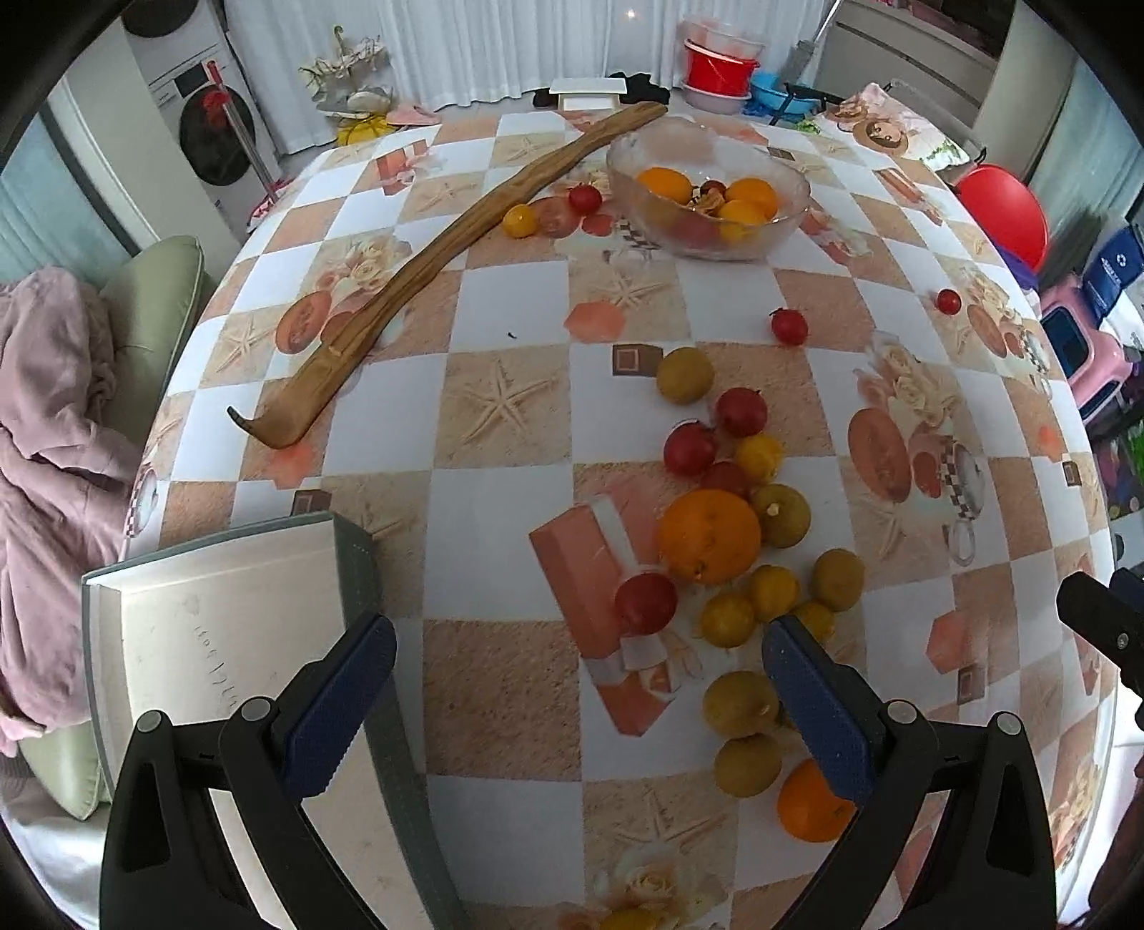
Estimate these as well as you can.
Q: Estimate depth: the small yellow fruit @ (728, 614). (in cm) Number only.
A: 15.1
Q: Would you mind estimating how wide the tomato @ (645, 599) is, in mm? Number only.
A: 23
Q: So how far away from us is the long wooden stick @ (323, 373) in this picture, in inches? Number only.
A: 8.2
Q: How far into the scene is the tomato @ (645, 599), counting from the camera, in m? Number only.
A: 0.153
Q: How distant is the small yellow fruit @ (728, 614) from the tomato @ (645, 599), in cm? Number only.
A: 3.2
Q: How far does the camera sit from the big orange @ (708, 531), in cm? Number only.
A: 14.9
